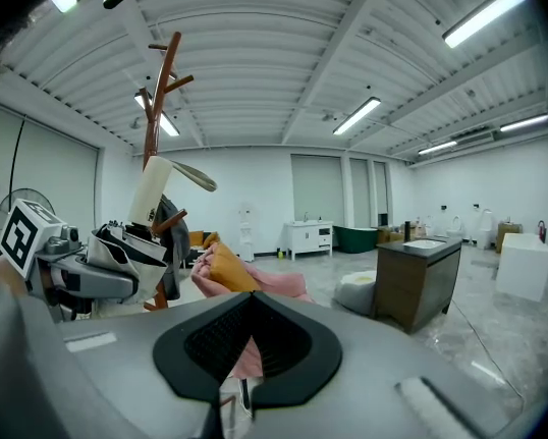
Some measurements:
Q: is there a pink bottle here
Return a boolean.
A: false
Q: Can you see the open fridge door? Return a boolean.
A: false
